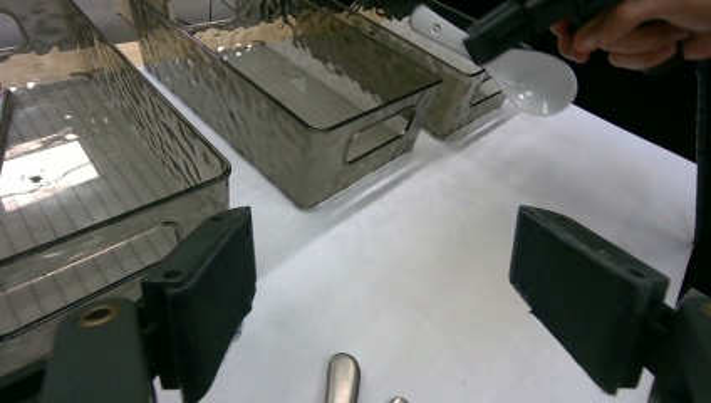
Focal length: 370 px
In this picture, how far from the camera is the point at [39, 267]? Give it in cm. 14.5
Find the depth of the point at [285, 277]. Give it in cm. 23.9
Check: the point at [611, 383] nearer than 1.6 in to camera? no
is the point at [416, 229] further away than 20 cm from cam yes
